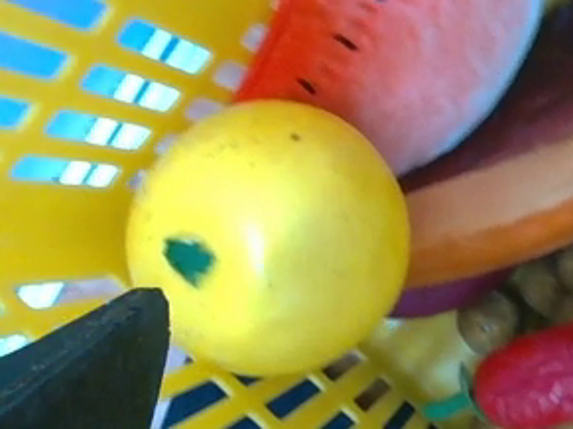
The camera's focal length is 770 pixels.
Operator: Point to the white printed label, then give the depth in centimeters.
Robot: I can't see the white printed label here.
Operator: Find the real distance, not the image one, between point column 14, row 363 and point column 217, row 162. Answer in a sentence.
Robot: My estimate is 10.0 cm.
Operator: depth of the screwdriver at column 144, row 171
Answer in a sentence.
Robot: I don't see any screwdriver in this image.
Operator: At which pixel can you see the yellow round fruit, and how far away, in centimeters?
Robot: column 266, row 237, 19.6 cm
